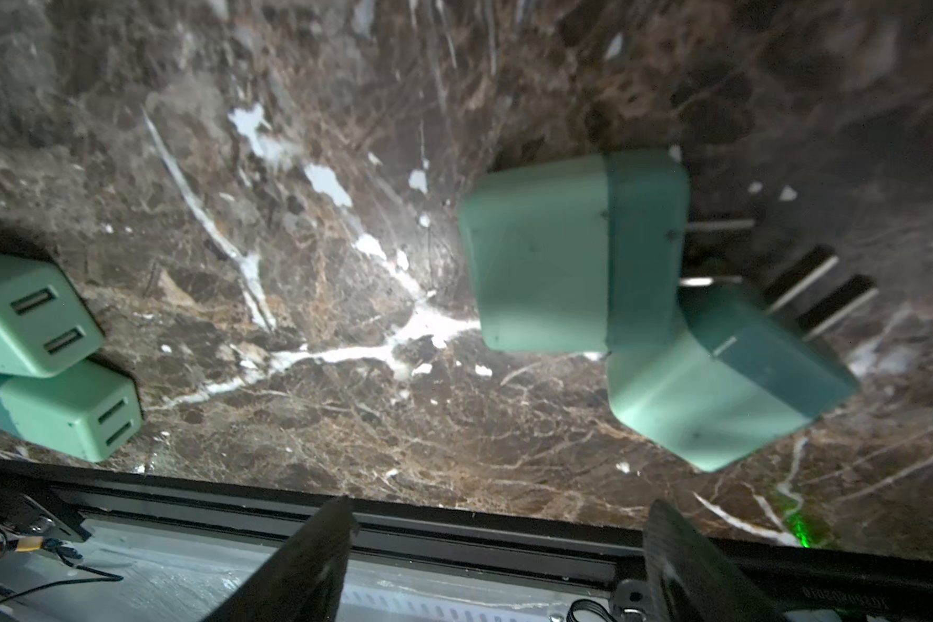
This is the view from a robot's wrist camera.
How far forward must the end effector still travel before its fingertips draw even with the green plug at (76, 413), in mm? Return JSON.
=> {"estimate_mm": 53}
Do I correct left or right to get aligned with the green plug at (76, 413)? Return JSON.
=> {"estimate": "left"}
